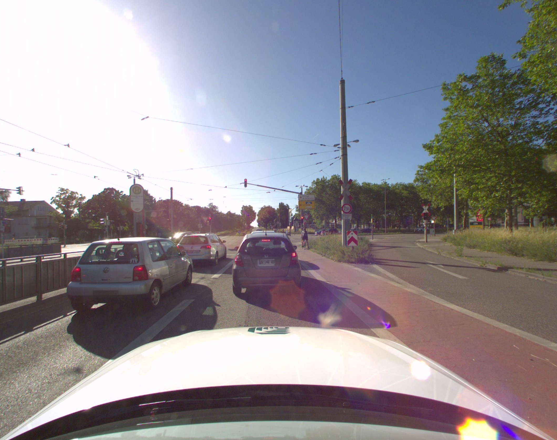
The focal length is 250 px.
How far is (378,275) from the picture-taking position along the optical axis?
28.6 feet

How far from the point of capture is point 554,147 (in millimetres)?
20623

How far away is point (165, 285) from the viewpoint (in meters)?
5.33

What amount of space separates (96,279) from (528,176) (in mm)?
27320

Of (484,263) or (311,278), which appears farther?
(484,263)

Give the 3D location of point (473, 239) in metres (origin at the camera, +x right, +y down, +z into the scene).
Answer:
(13.97, 1.42, 19.06)

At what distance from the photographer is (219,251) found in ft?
40.1

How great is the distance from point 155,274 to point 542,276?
11192 mm

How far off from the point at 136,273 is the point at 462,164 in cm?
2463

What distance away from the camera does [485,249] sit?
51.5 feet

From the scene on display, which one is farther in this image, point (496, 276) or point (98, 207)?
point (98, 207)

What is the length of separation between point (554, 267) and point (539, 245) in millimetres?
2980

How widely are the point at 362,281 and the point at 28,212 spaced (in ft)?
328

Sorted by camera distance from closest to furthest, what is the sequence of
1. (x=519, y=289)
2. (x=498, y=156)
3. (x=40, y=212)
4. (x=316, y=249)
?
(x=519, y=289), (x=316, y=249), (x=498, y=156), (x=40, y=212)

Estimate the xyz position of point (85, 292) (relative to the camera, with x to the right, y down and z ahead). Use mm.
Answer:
(-3597, 1332, 4479)

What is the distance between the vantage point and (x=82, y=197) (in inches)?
2539

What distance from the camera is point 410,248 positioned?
797 inches

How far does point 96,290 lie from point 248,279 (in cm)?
299

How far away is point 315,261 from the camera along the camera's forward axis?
12.8 metres

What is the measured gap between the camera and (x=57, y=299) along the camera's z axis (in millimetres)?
5335

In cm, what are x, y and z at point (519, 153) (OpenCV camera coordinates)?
(1984, -539, 2235)

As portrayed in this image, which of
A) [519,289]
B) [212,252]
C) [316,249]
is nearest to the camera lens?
[519,289]
